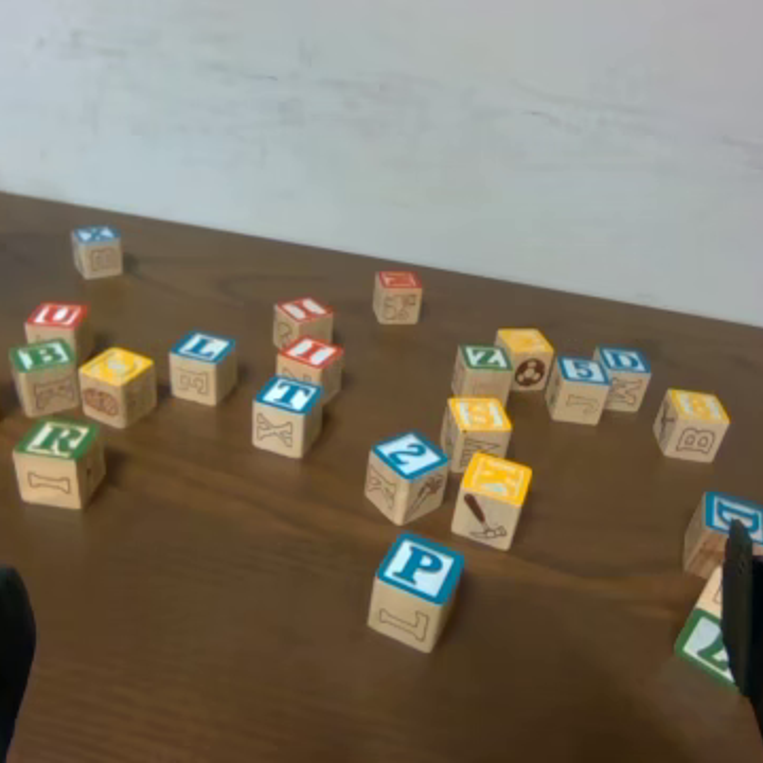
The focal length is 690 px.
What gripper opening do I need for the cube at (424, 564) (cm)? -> approximately 3.2 cm
